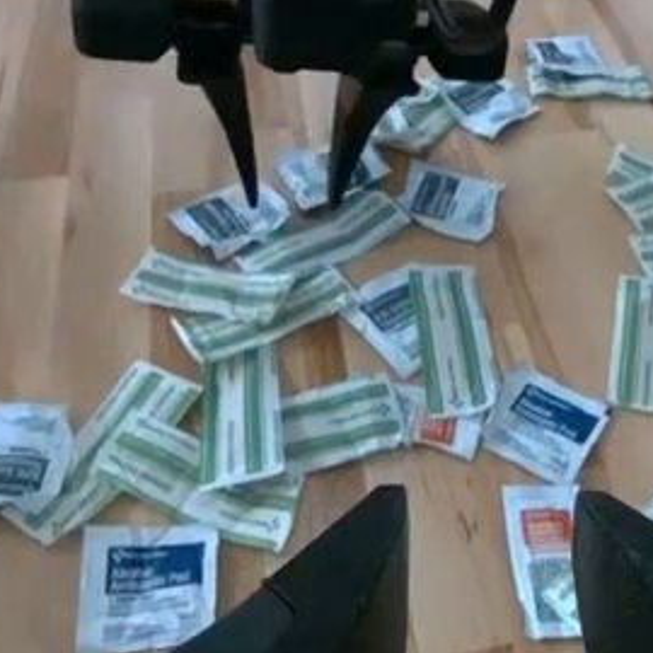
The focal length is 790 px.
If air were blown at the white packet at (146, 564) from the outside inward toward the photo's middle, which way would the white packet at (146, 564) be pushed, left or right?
right
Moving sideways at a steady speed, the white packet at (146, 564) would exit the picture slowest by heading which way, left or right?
right
